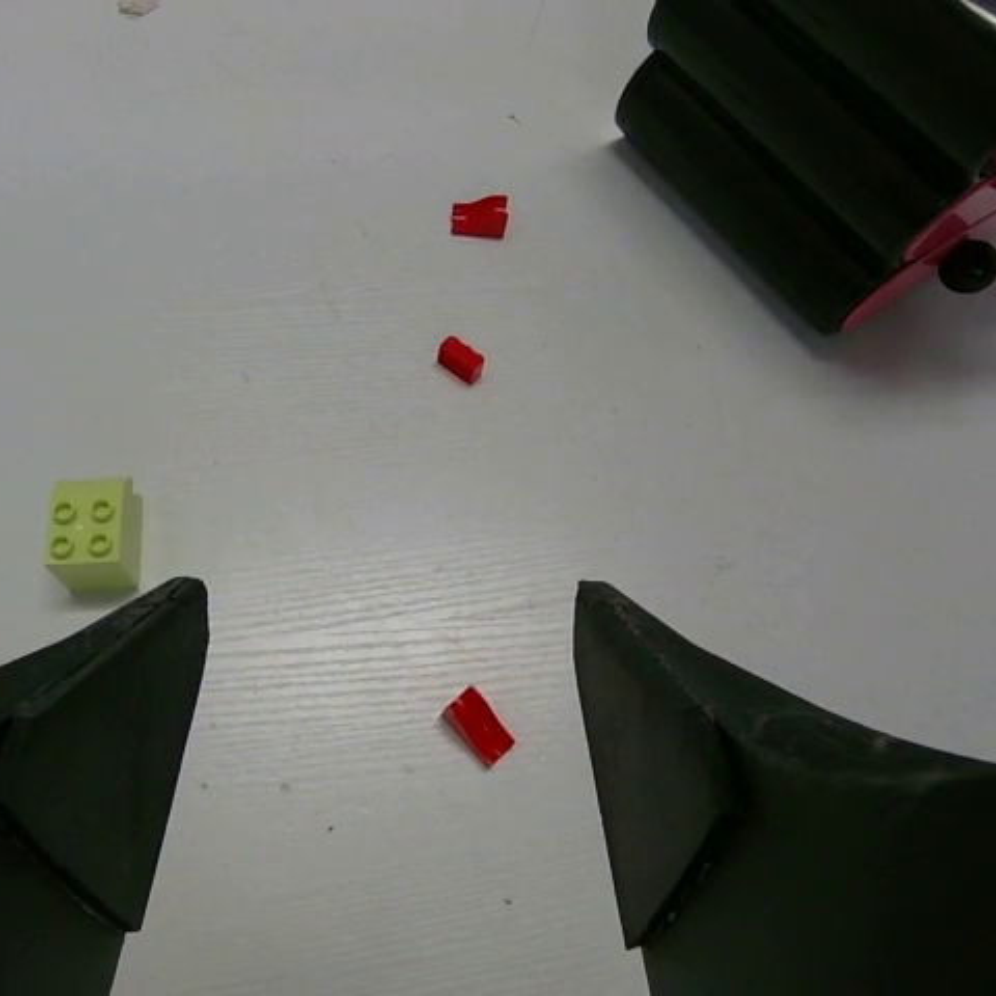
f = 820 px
Taking depth into account, what's the distance between the green lego at column 92, row 550 and the small red lego at column 465, row 714, in inches?
Answer:
7
2 in of clearance, enough for the green lego at column 92, row 550?
Answer:
yep
